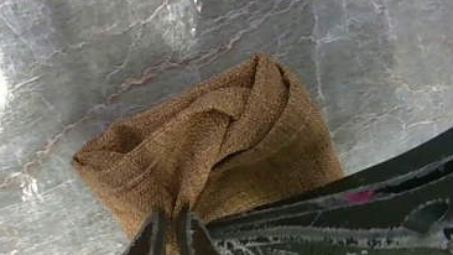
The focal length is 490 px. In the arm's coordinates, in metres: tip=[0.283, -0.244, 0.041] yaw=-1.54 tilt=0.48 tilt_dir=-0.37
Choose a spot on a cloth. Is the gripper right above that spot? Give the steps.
Cloth: pixel (240, 142)
Going straight down, the gripper lands at: (155, 178)
Offset right in the image: about 0.021 m
Offset up in the image: about 0.024 m
Image right, in the arm's axes = (cos(yaw), sin(yaw)) = (cos(-1.54), sin(-1.54)) = (0.031, -1.000)
Image up, in the arm's axes = (-sin(yaw), cos(yaw)) = (1.000, 0.031)
Move = offset right * image right + offset up * image up = 0.021 * (0.031, -1.000) + 0.024 * (1.000, 0.031) = (0.025, -0.020) m
Target = tip + move = (0.283, -0.244) + (0.025, -0.020) = (0.308, -0.264) m
Distance to move = sqrt(0.025^2 + (-0.020)^2) = 0.032 m
Lined up (within 0.02 m)? 0.032 >= 0.02, so no
